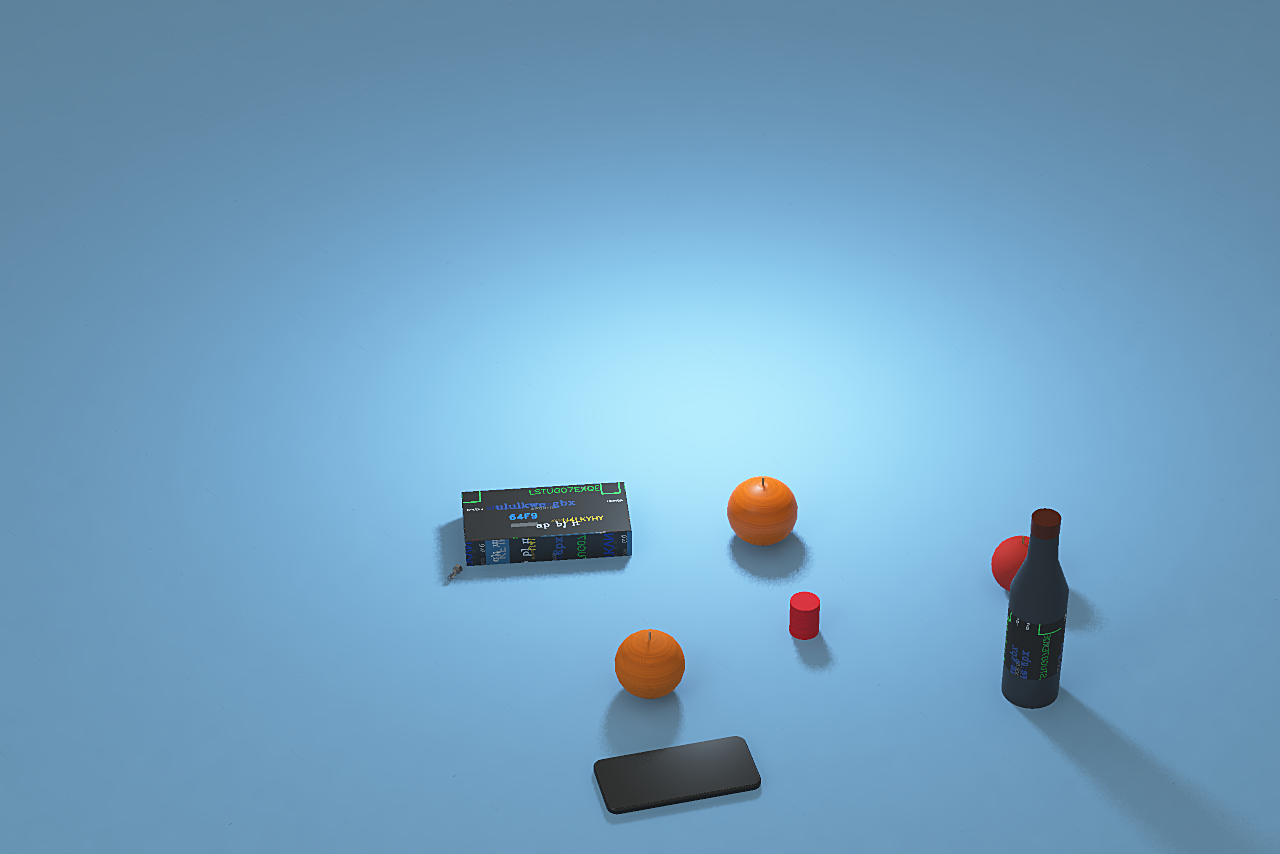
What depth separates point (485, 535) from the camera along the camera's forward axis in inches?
130.86

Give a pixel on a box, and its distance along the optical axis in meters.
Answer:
(546, 524), 3.339 meters

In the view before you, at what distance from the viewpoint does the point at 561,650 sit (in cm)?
322.2

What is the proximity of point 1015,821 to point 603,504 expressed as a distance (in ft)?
2.072

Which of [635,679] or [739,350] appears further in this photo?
[739,350]

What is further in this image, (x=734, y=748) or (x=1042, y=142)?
(x=1042, y=142)

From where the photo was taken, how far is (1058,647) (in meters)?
3.105

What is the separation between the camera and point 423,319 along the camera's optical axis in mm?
3729

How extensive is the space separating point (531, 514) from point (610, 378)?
0.325 meters

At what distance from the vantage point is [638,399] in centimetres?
359.1

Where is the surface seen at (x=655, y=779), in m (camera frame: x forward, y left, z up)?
(3.047, -0.016, -0.358)

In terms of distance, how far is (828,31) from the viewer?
14.157 ft

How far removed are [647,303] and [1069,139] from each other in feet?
2.278

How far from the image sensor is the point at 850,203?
3942 millimetres

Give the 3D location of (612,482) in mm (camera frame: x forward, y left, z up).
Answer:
(3401, 31, -63)

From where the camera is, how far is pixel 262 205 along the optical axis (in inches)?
155.31

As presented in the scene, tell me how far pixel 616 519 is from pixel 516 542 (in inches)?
4.54

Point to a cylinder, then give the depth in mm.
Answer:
[804, 615], 3213 mm

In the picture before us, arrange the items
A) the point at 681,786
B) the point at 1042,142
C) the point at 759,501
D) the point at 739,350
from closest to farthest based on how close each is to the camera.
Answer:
1. the point at 681,786
2. the point at 759,501
3. the point at 739,350
4. the point at 1042,142
